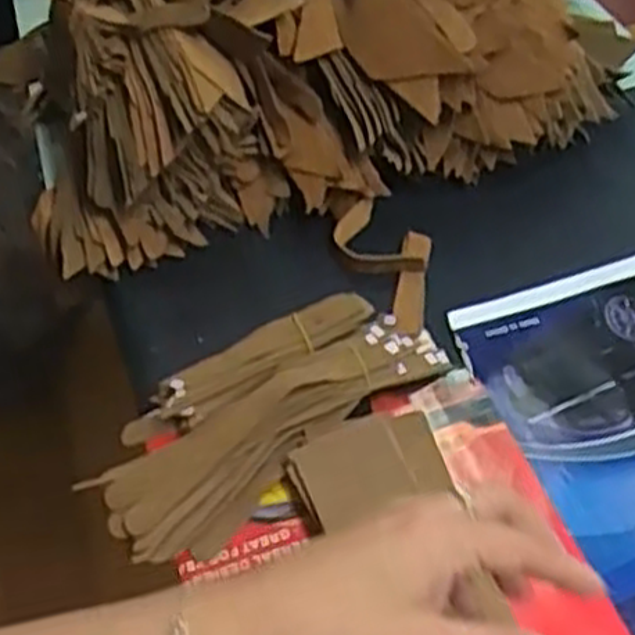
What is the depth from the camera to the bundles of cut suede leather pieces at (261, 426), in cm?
59.0
